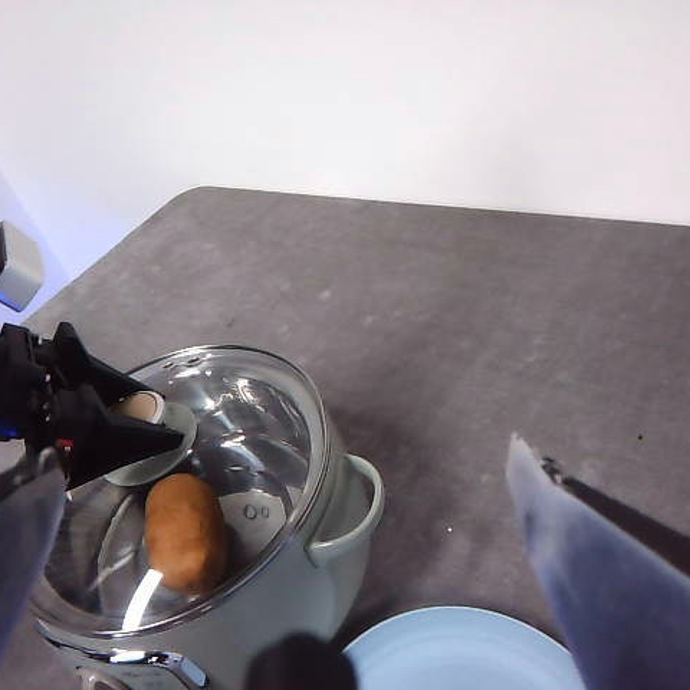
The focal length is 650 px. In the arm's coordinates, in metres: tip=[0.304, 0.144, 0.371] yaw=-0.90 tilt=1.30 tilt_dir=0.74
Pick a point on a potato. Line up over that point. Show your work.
Potato: pixel (186, 528)
Going straight down, the gripper lands: below the picture
Offset right in the picture ~ -0.133 m
Offset up in the picture ~ 0.191 m
Picture right, in the arm's axes = (cos(yaw), sin(yaw)) = (cos(-0.90), sin(-0.90)) = (0.622, -0.783)
Picture up, in the arm's axes = (-sin(yaw), cos(yaw)) = (0.783, 0.622)
Move = offset right * picture right + offset up * picture up = -0.133 * (0.622, -0.783) + 0.191 * (0.783, 0.622) = (0.067, 0.223) m
Target = tip + move = (0.304, 0.144) + (0.067, 0.223) = (0.371, 0.367) m
Length of the move = sqrt(0.067**2 + 0.223**2) = 0.233 m
Lined up before moving (within 0.02 m)? 0.233 >= 0.02, so no
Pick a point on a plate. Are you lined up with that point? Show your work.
Plate: pixel (442, 647)
Going straight down, the gripper lands: below the picture
Offset right in the picture ~ 0.024 m
Offset up in the picture ~ 0.133 m
Picture right, in the arm's axes = (cos(yaw), sin(yaw)) = (cos(-0.90), sin(-0.90)) = (0.622, -0.783)
Picture up, in the arm's axes = (-sin(yaw), cos(yaw)) = (0.783, 0.622)
Move = offset right * picture right + offset up * picture up = 0.024 * (0.622, -0.783) + 0.133 * (0.783, 0.622) = (0.119, 0.064) m
Target = tip + move = (0.304, 0.144) + (0.119, 0.064) = (0.423, 0.208) m
Length of the move = sqrt(0.119**2 + 0.064**2) = 0.135 m
Lined up (within 0.02 m)? 0.135 >= 0.02, so no
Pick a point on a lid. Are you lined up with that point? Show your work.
Lid: pixel (259, 452)
Going straight down, the gripper lands: below the picture
Offset right in the picture ~ -0.093 m
Offset up in the picture ~ 0.285 m
Picture right, in the arm's axes = (cos(yaw), sin(yaw)) = (cos(-0.90), sin(-0.90)) = (0.622, -0.783)
Picture up, in the arm's axes = (-sin(yaw), cos(yaw)) = (0.783, 0.622)
Move = offset right * picture right + offset up * picture up = -0.093 * (0.622, -0.783) + 0.285 * (0.783, 0.622) = (0.165, 0.250) m
Target = tip + move = (0.304, 0.144) + (0.165, 0.250) = (0.469, 0.394) m
Length of the move = sqrt(0.165**2 + 0.250**2) = 0.300 m
Lined up (within 0.02 m)? 0.300 >= 0.02, so no
